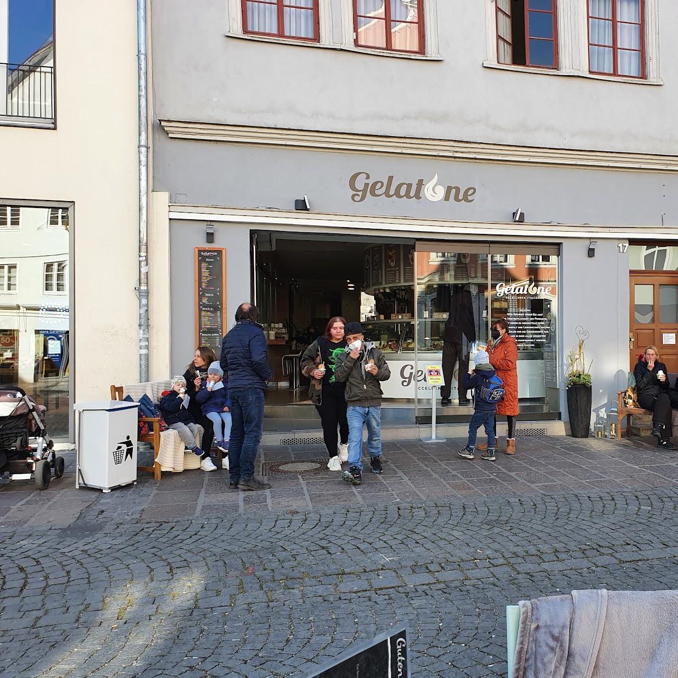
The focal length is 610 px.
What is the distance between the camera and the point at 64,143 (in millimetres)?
8250

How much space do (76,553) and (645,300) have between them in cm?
963

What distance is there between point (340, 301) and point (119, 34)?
713 inches

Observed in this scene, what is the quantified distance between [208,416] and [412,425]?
11.4ft

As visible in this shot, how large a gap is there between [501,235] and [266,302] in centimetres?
632

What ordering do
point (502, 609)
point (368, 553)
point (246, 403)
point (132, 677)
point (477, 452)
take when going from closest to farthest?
point (132, 677) < point (502, 609) < point (368, 553) < point (246, 403) < point (477, 452)

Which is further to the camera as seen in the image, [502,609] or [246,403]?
[246,403]

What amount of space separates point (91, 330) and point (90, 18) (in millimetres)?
4295

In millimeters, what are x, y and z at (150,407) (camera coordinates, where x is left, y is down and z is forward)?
(2201, 795, 7113)

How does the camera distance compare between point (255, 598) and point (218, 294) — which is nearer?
point (255, 598)

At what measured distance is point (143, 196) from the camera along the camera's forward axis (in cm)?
825

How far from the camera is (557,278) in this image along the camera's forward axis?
1010 cm

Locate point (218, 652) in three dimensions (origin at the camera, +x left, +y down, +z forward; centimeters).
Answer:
(64, 166, 323)

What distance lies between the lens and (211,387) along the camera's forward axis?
24.8 feet

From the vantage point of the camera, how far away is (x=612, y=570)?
429 centimetres

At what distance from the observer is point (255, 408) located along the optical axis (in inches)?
251

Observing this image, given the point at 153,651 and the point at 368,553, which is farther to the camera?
the point at 368,553

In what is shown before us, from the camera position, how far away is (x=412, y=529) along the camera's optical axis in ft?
17.0

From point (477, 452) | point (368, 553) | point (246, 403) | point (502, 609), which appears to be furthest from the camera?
point (477, 452)

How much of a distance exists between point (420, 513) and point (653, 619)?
13.7 feet

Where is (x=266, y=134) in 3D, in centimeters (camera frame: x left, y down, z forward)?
(103, -291, 867)

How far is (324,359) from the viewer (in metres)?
7.44

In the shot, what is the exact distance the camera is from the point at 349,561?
14.7 ft
